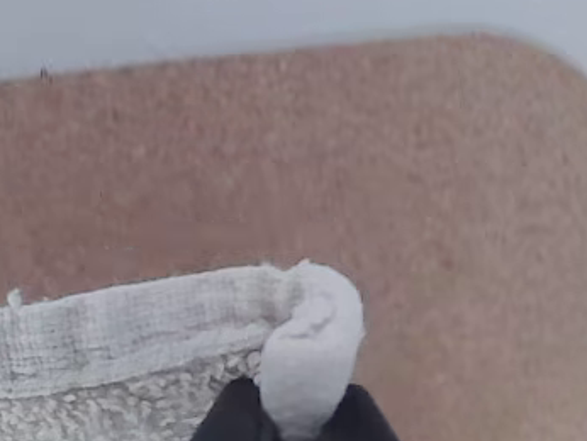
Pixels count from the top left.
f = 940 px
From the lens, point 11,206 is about 9.1 in away.
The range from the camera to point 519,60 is 9.0 in.
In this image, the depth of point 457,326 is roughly 8.6 in.
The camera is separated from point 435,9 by 9.2 in.
